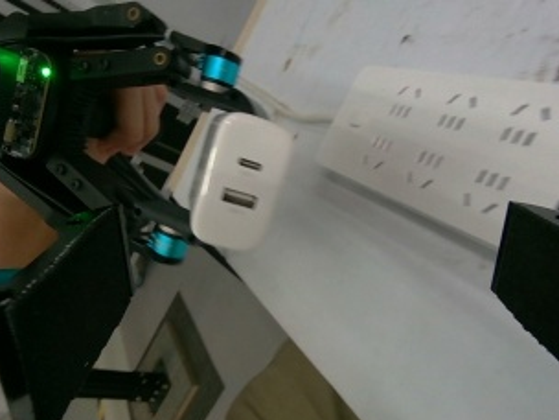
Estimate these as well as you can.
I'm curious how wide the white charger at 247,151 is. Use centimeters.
Somewhere near 2.9 centimeters.

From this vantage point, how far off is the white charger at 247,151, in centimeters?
About 13.6 centimeters.

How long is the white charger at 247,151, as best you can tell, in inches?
Around 1.8 inches long.

